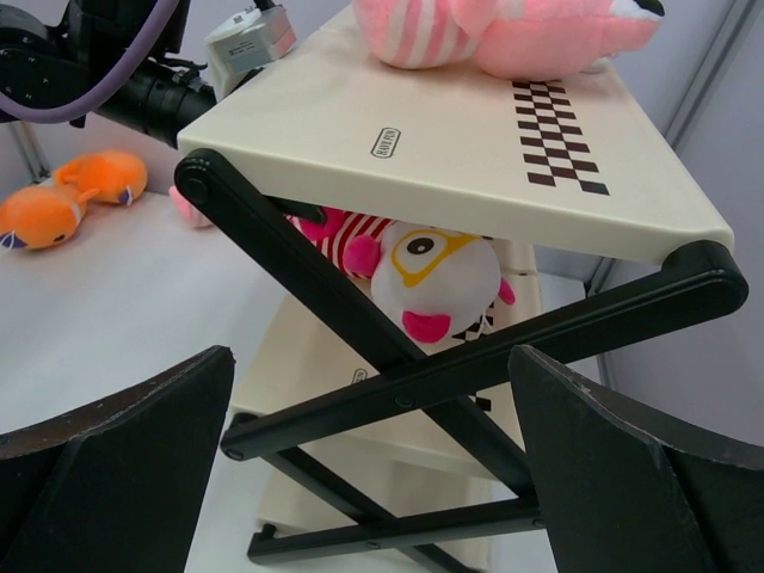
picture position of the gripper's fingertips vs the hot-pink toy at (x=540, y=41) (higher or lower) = lower
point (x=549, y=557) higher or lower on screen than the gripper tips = lower
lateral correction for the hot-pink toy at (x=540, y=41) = right
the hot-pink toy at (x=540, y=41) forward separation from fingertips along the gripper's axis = 21.6 cm
